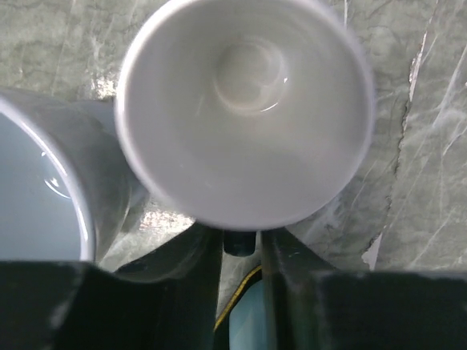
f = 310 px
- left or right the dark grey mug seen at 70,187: left
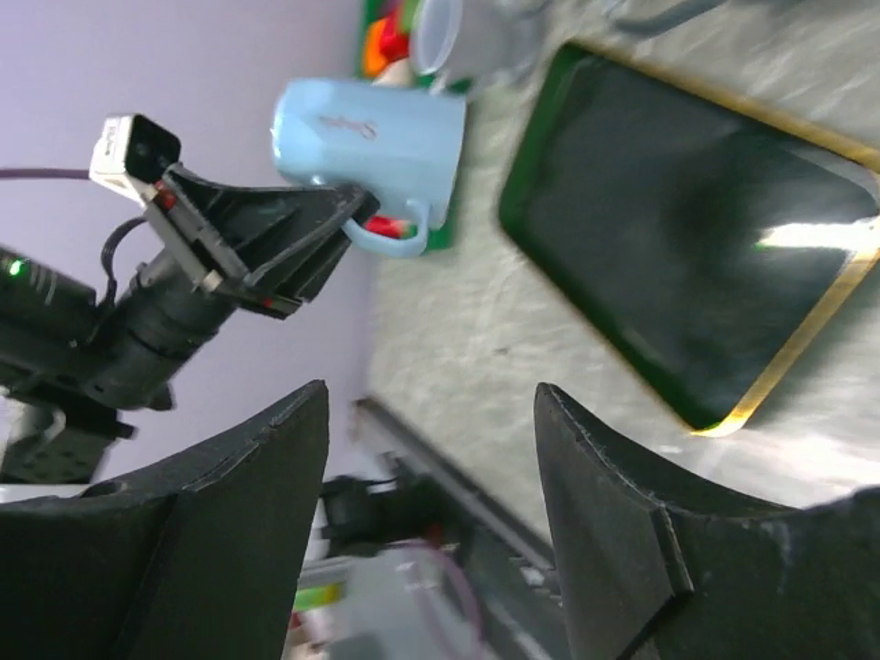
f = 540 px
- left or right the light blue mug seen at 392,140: left
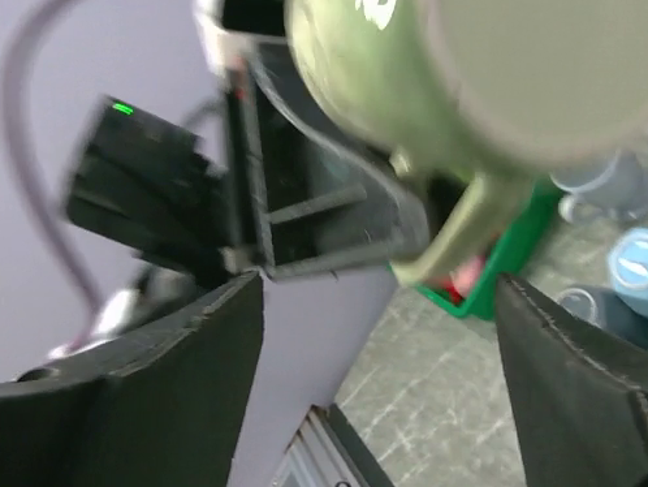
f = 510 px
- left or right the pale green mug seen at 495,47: right
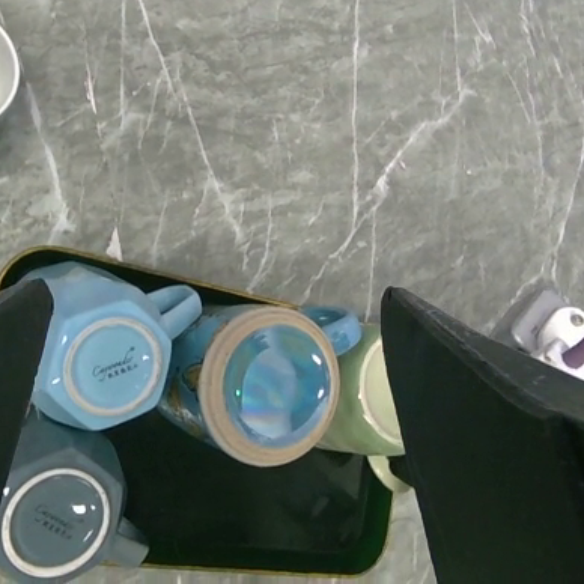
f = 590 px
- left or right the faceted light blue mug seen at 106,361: left
